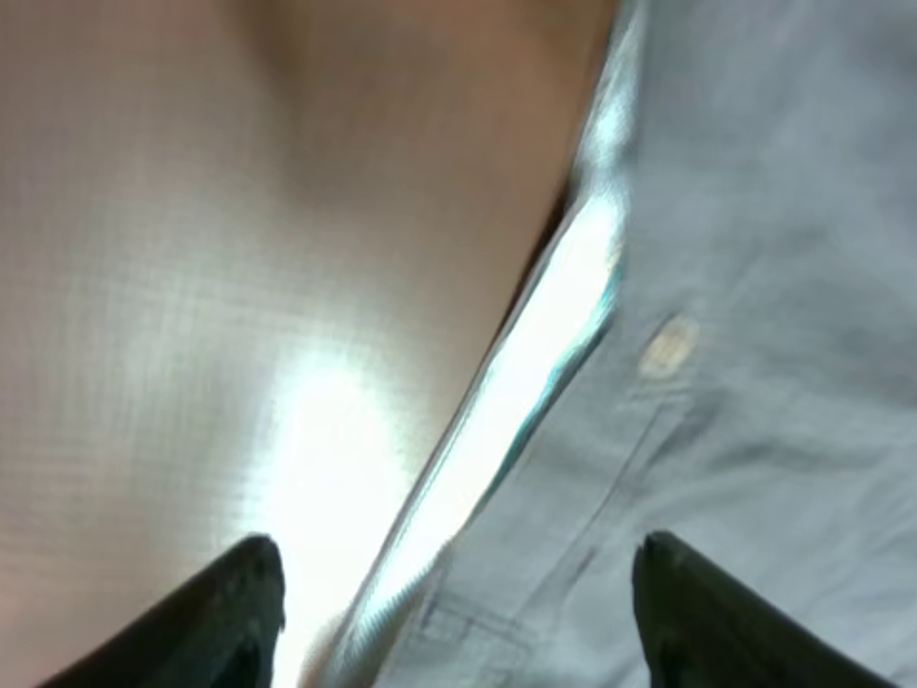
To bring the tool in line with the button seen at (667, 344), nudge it right.
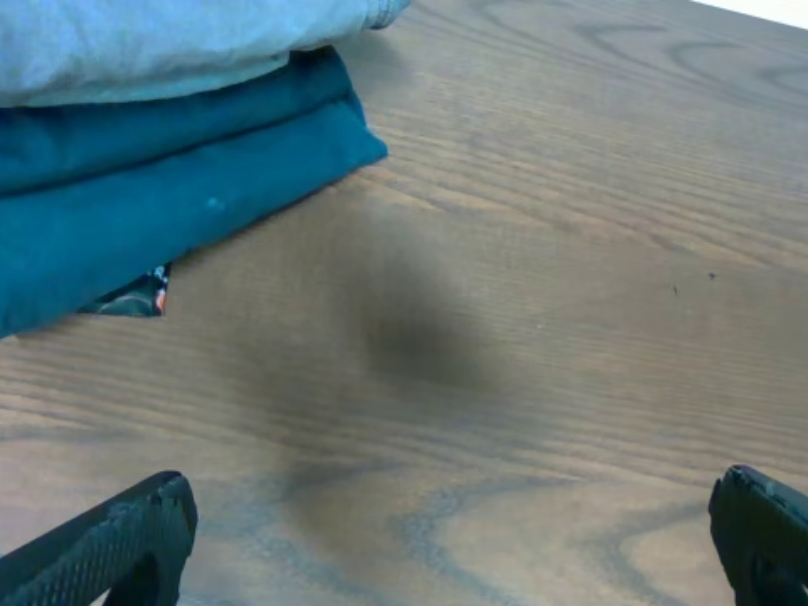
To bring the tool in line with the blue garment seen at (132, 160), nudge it left.
